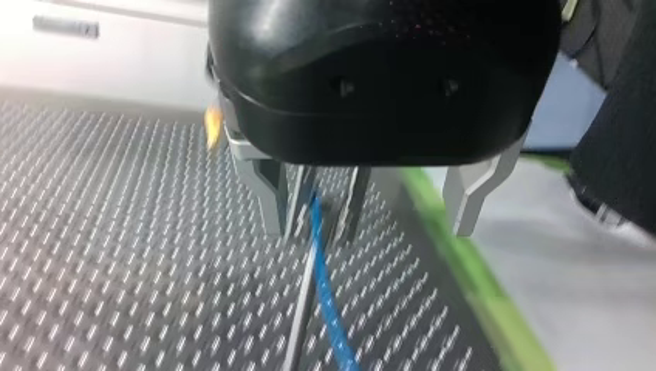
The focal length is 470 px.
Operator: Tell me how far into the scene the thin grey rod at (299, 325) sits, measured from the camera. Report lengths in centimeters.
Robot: 23.7
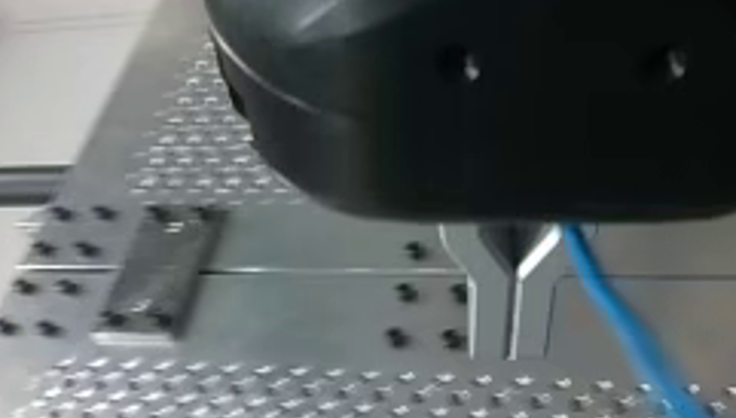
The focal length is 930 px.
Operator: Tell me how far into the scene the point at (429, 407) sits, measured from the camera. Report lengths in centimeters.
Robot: 45.1
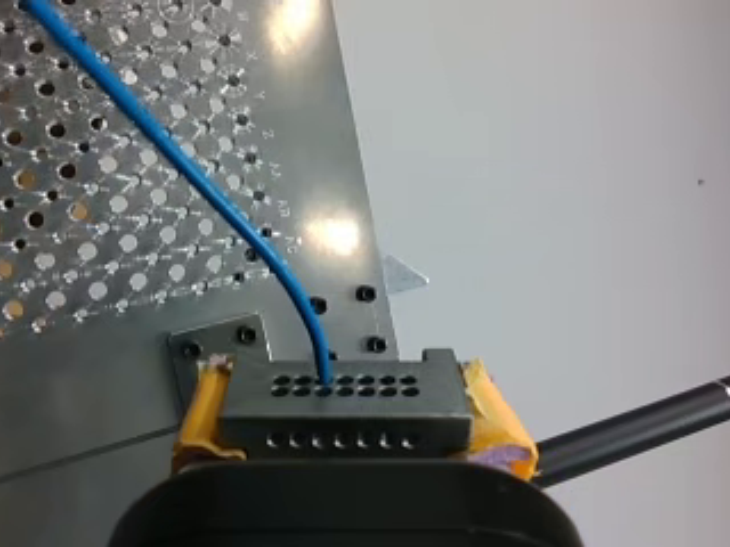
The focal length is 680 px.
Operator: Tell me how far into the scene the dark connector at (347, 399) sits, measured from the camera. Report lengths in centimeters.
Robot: 11.3
